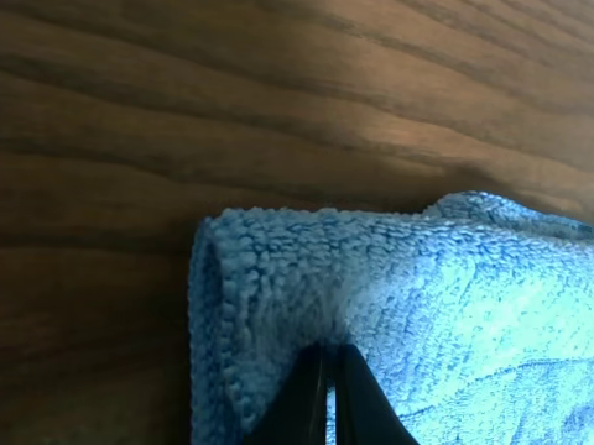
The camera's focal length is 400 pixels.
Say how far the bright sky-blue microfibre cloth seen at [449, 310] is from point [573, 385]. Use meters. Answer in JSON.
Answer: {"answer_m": 0.126}
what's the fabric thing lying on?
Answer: the blue cloth is lying on a brown wood-grain surface.
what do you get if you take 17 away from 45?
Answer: 28
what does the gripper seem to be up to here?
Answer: it seems to be handling a cloth, maybe to grasp or fold it.
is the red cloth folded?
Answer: the cloth is actually blue, not red, and it does look folded.
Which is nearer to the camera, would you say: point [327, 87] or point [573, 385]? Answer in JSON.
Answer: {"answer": "point [327, 87]"}
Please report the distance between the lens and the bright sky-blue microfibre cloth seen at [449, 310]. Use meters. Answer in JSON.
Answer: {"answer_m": 0.111}
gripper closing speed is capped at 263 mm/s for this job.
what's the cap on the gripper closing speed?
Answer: the gripper closing speed is capped at 263 mm/s.
